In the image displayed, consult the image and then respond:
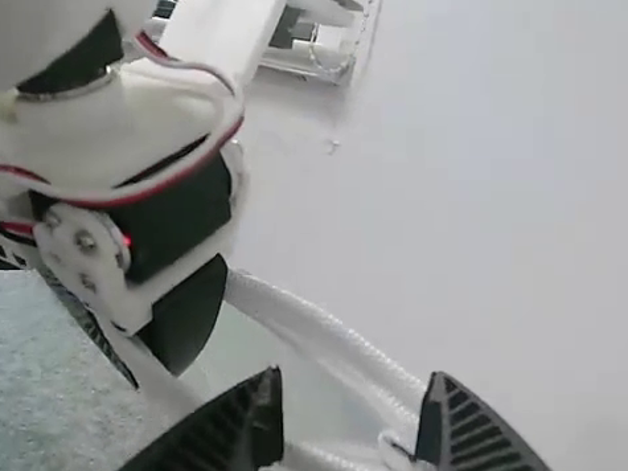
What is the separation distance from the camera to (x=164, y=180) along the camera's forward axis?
0.509 feet

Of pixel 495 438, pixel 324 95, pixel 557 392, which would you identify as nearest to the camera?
pixel 495 438

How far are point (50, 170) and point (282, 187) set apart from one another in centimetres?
45.0

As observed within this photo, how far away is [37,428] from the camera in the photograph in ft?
1.153

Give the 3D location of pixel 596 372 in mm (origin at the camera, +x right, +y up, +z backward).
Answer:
(182, -88, -385)

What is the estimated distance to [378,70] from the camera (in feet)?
1.691

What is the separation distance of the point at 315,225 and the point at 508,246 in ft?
0.635

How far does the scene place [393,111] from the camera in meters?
0.503

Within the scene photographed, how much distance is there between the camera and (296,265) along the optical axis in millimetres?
581

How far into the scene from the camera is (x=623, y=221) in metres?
0.376

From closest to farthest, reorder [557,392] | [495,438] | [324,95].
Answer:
[495,438] → [557,392] → [324,95]

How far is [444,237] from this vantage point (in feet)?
1.527

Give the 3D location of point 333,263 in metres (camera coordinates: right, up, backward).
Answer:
(0.018, -0.026, -0.547)

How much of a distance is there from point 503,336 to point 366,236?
0.480 feet

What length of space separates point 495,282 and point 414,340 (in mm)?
87

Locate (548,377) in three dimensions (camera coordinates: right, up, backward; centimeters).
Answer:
(16.0, -9.7, -40.7)

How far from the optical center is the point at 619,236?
377 mm

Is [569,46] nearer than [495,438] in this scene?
No

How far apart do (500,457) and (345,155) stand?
45.6 cm

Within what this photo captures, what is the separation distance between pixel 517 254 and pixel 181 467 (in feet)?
1.216

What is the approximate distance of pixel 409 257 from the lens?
488 millimetres

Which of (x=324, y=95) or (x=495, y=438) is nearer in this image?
(x=495, y=438)
